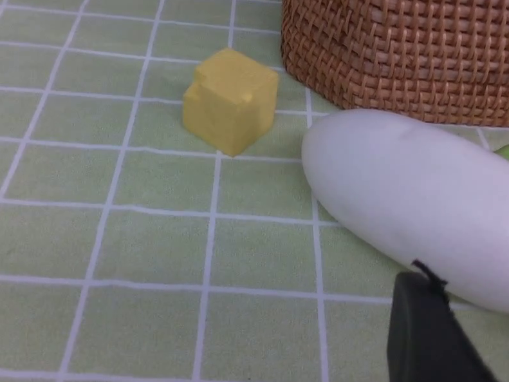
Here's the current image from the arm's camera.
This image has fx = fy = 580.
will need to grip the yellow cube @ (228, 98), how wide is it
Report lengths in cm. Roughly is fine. Probably around 5 centimeters.
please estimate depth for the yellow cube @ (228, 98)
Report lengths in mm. Close to 265 millimeters.
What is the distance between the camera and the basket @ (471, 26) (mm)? The camera is 275 millimeters from the basket @ (471, 26).
